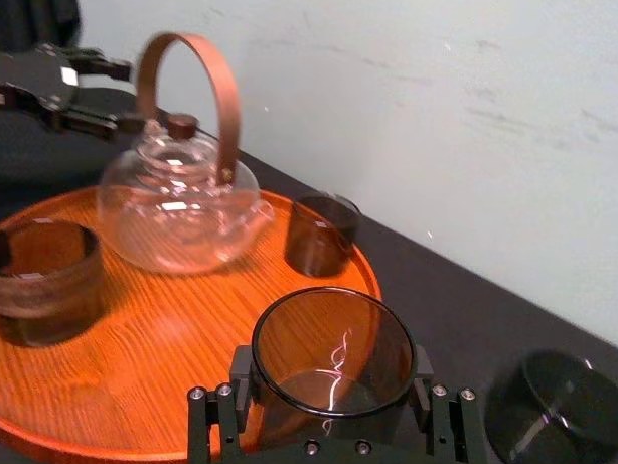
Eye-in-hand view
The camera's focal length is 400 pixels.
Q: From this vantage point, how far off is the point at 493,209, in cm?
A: 42 centimeters
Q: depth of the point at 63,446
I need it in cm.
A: 19 centimeters
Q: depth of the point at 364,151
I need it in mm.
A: 503 millimeters
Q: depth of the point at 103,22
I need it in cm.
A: 83 centimeters
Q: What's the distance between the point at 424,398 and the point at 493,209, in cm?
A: 32 centimeters
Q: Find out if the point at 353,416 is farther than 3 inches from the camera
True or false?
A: True
